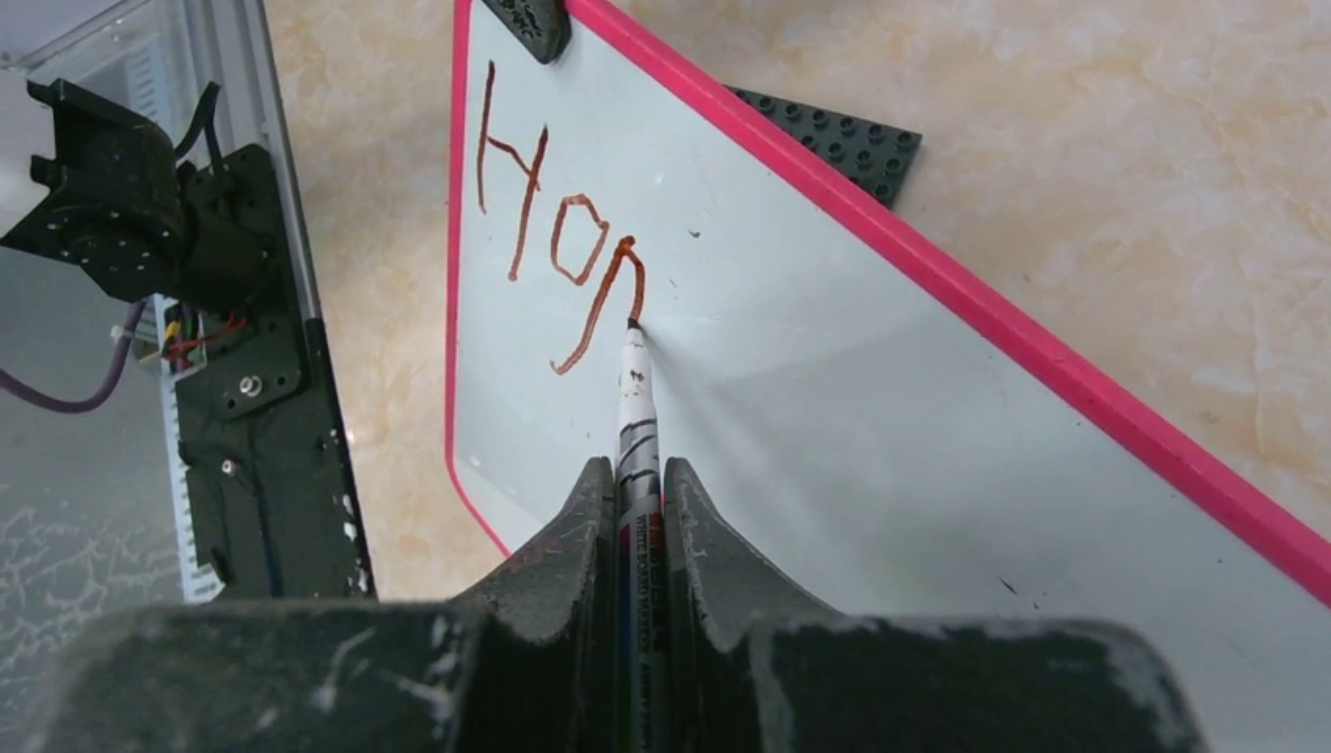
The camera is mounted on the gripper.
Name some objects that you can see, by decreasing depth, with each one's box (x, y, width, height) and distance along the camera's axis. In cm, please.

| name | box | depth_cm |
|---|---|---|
| black studded plate | [730, 86, 193, 123] | 36.4 |
| whiteboard with pink frame | [444, 0, 887, 750] | 14.2 |

